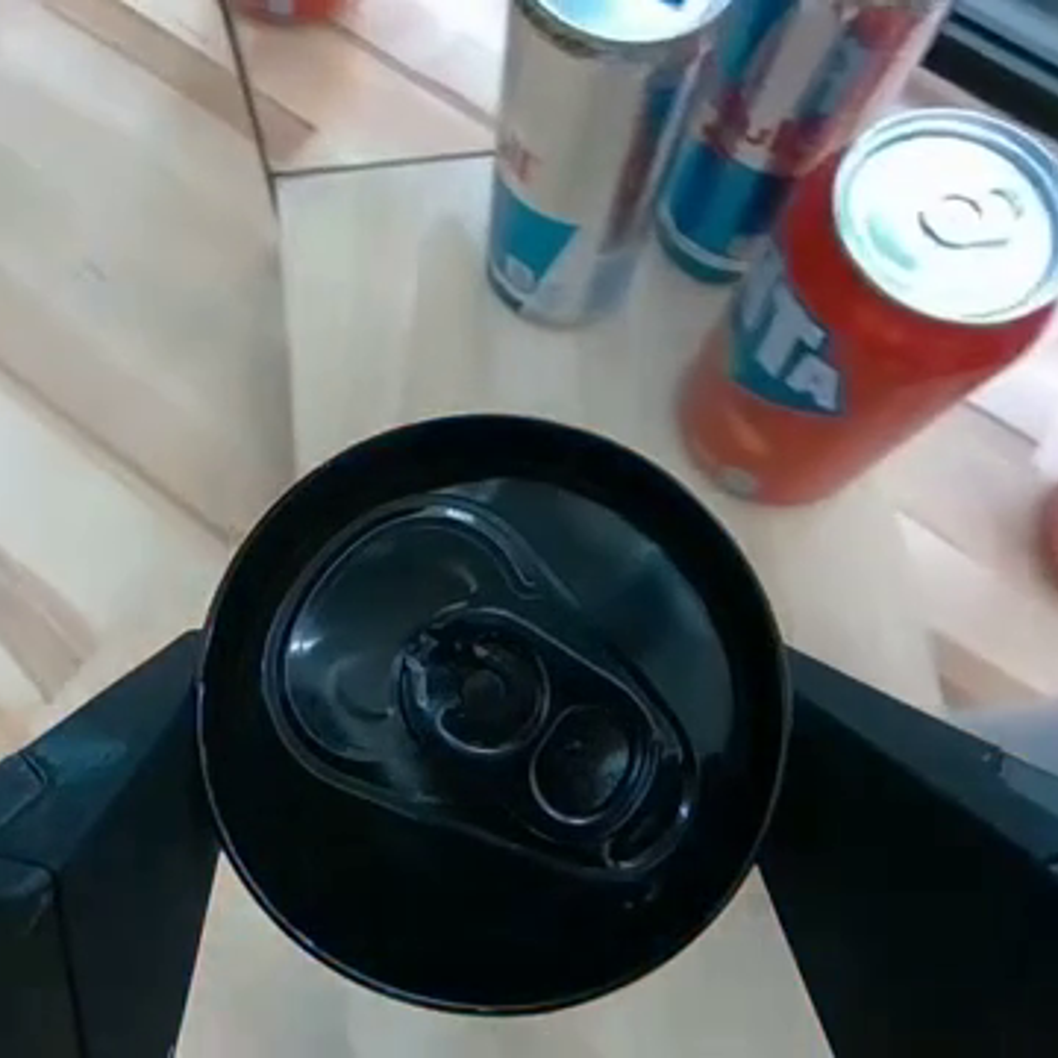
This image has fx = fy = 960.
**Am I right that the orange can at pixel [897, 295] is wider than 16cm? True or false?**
False.

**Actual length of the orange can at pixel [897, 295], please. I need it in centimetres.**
Approx. 13cm.

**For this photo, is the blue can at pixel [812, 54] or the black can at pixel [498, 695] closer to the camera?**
The black can.

